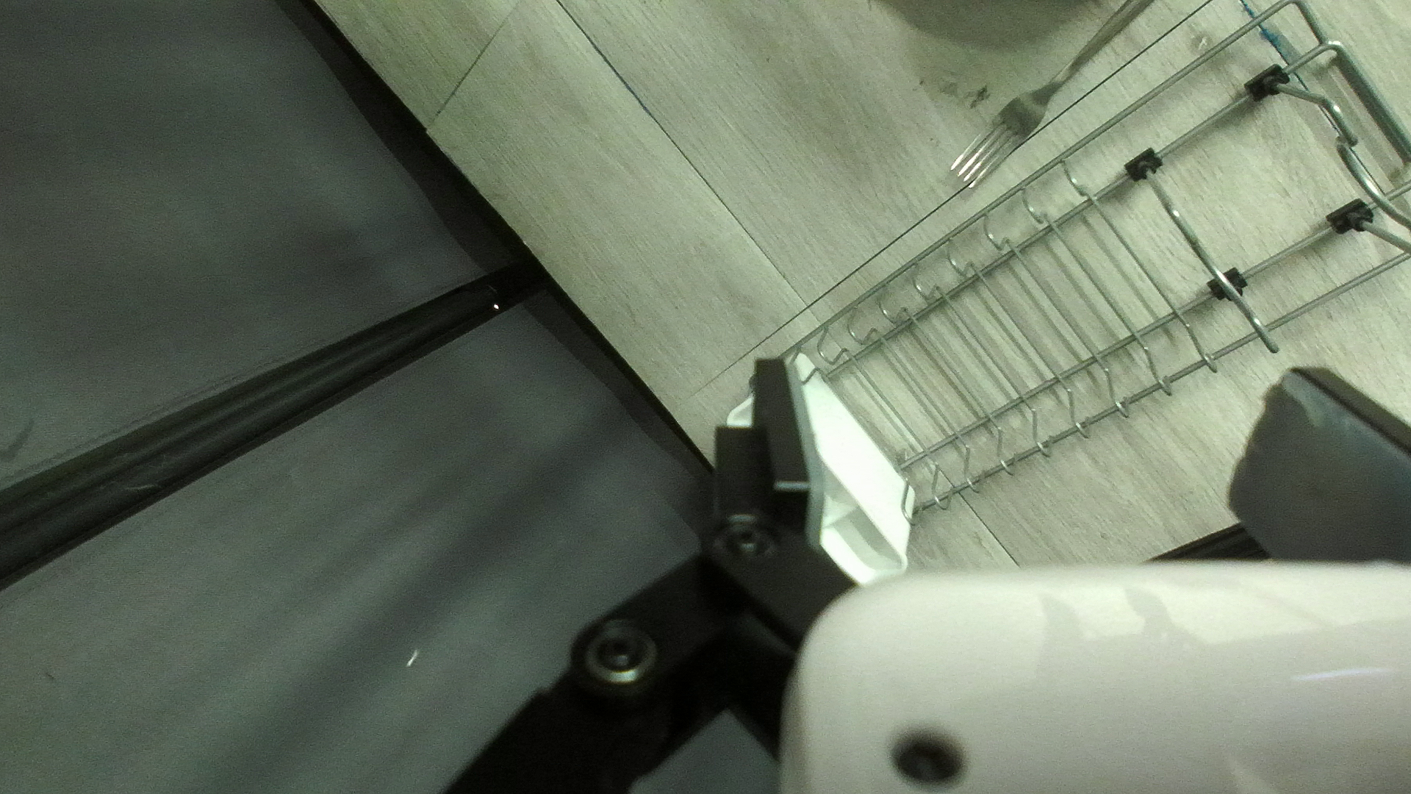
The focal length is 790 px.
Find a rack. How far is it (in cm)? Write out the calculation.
Position in the image: (1007, 342)
Edge pixels: (1043, 166), (1189, 374)
Size in the image = sqrt((1189 - 1043)^2 + (374 - 166)^2) = 254 px
Real size ≈ 16.5 cm
Distance = focal length * real size / size in the image = 790 * 16.5 / 254 = 51.3 cm
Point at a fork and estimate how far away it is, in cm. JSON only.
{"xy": [996, 142], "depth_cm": 50.3}
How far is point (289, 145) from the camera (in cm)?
62.8
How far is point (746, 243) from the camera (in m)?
0.591
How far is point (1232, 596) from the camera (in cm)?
7.8
